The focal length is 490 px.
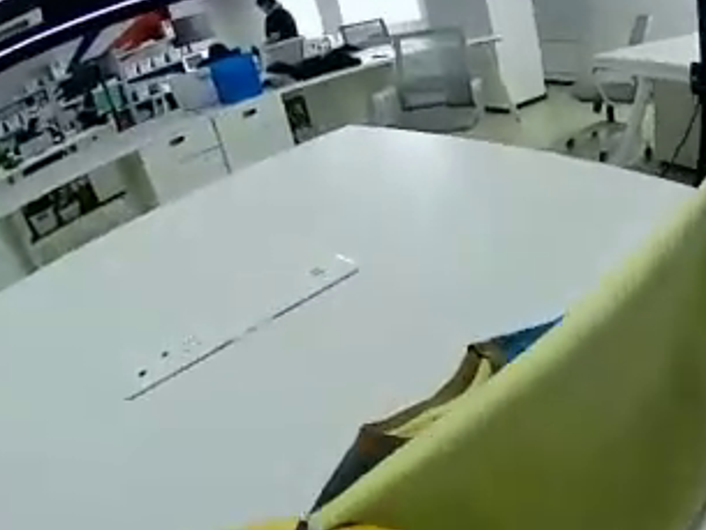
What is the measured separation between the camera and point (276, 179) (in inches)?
37.55

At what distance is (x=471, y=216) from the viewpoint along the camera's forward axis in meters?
0.627

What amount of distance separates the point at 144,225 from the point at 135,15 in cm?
670.6

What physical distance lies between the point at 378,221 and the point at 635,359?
1.747 feet

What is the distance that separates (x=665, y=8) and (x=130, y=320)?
4.949m

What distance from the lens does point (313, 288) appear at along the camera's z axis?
0.546 metres

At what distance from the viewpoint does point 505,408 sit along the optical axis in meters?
0.122

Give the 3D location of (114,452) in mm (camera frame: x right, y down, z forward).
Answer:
(-209, 163, 371)

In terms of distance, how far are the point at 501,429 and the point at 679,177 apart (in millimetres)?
2915

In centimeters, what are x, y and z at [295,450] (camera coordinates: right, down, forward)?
(-4.2, 13.7, 34.3)

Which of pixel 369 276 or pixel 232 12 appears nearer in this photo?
pixel 369 276

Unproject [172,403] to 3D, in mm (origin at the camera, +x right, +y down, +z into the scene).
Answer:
(-166, 127, 416)

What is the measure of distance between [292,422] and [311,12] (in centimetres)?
684.3

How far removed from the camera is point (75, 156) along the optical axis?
262.3 centimetres

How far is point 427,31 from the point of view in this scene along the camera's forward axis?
9.038ft

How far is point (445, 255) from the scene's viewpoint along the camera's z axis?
552 mm

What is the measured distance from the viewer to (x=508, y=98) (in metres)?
3.849

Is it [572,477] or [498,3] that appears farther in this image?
[498,3]

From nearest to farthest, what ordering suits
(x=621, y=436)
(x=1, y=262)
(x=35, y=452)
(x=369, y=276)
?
(x=621, y=436)
(x=35, y=452)
(x=369, y=276)
(x=1, y=262)

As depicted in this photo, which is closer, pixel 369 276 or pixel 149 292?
pixel 369 276

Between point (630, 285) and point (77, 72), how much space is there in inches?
250.26

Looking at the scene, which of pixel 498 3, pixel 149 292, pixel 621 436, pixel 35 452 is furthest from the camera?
pixel 498 3

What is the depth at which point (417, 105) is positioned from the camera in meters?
2.819
